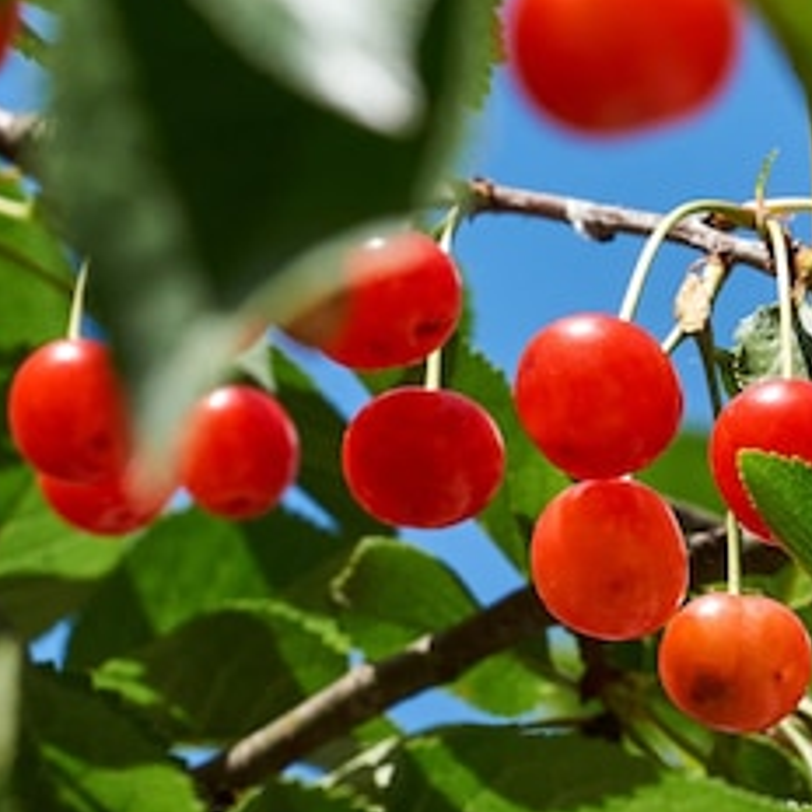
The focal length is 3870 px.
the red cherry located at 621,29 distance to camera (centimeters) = 34.2
